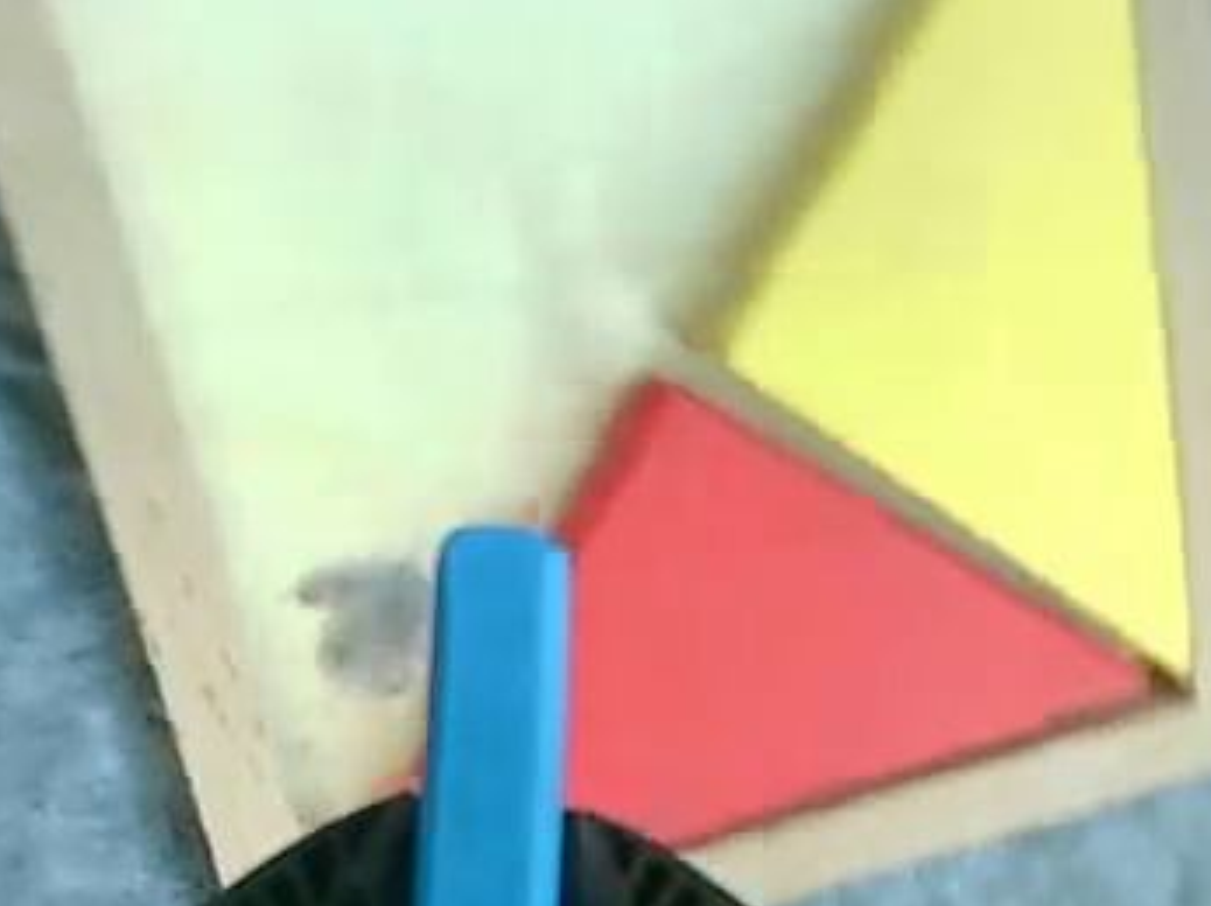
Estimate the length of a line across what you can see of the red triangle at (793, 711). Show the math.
Real size ≈ 4.1 cm
Opposite edges: (722, 835), (905, 520)
Size in pixels = √((905 - 722)² + (835 - 520)²) = 364 px
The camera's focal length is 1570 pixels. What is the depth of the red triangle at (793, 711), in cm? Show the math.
Distance = focal length × real size / size in pixels = 1570 × 4.1 / 364 = 17.7 cm
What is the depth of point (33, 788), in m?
0.164
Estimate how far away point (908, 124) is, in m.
0.161
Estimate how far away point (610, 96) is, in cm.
16.0
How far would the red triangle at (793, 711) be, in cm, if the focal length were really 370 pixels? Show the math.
Distance = focal length × real size / size in pixels = 370 × 4.1 / 364 = 4.2 cm
